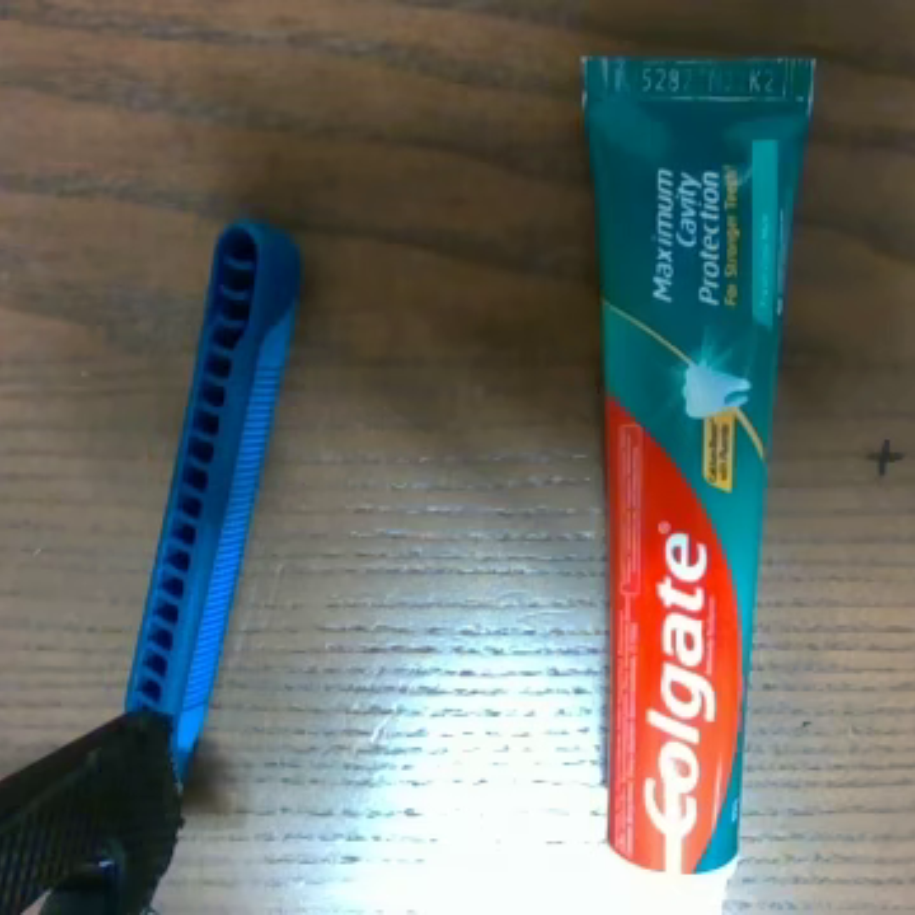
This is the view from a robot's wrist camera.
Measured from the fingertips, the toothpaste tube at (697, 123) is 0.088 m away.
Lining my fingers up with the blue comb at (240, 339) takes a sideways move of 0.047 m left.
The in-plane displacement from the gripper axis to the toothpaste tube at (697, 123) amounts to 0.021 m right and 0.063 m up.
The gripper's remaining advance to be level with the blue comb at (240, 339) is 0.049 m.
